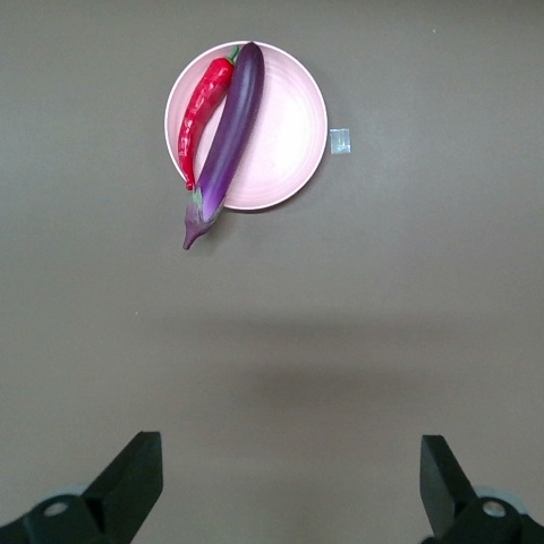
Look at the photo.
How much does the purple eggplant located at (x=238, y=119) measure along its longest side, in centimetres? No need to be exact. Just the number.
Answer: 23
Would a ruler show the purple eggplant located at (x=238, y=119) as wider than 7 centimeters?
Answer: no
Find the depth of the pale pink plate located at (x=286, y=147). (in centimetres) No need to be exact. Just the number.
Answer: 55
